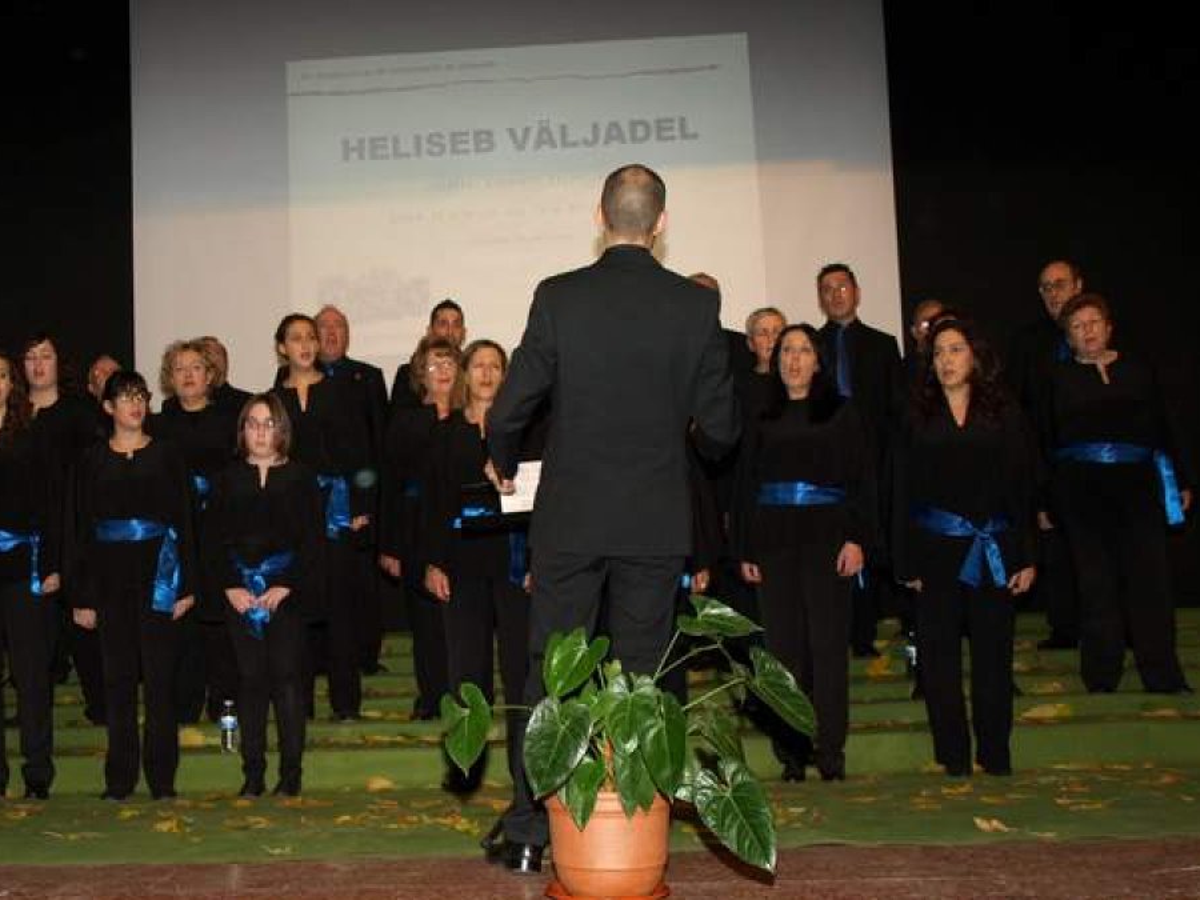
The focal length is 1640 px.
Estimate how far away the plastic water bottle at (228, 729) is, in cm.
655.9
